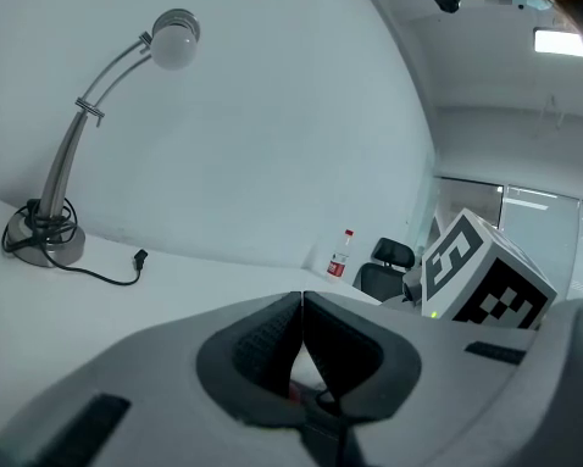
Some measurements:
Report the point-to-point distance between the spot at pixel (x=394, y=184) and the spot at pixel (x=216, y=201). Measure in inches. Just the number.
48

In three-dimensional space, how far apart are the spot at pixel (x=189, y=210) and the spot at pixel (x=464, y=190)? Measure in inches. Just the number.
151

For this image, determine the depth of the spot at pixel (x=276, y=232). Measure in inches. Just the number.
26

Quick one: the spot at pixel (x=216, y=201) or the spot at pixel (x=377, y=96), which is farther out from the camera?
spot at pixel (x=377, y=96)

